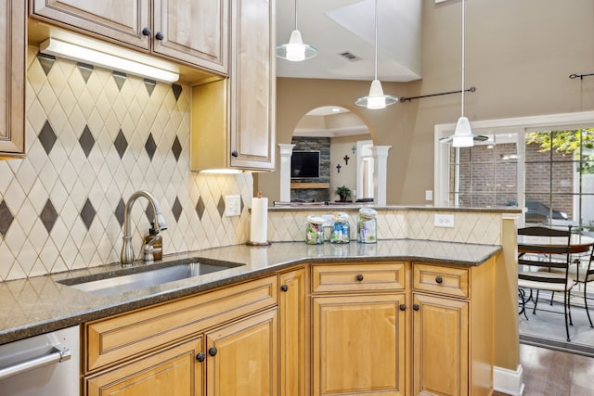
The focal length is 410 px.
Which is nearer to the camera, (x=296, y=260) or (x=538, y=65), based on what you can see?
(x=296, y=260)

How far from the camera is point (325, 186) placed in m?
11.0

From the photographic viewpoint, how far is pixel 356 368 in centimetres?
220

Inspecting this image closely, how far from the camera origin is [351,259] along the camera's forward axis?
2.14 m

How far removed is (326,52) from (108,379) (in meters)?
4.11

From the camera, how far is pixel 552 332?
3.64 meters

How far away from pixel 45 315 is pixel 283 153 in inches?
189

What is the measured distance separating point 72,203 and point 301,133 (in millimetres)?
9009

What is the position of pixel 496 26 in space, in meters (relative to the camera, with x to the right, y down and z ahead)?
(2.42, -2.09, 4.96)

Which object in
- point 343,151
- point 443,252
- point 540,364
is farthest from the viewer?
point 343,151

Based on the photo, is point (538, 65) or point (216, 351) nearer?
point (216, 351)

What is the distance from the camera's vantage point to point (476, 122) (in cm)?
508

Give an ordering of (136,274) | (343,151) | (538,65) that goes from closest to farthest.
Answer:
(136,274) → (538,65) → (343,151)

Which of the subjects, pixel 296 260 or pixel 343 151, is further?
pixel 343 151

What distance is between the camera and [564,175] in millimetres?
4543

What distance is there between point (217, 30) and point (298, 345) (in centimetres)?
163

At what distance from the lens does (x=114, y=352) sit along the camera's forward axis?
1271 millimetres

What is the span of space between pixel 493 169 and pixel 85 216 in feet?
15.3

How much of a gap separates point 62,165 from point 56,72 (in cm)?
38

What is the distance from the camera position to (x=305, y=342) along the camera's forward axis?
2.15 metres

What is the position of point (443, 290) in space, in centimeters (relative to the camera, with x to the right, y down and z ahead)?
(76, 48, 213)

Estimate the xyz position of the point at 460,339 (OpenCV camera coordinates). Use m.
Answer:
(0.84, 0.73, 2.10)

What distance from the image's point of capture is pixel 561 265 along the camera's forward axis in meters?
3.45
